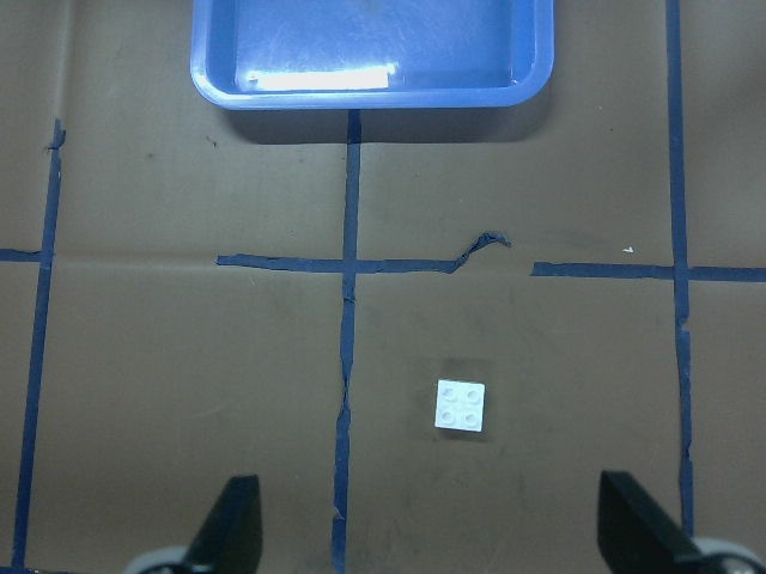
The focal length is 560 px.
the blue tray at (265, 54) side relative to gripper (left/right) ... Left
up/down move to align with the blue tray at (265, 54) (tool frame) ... Up: 21.0 cm
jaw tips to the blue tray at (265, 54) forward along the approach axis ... 30.6 cm
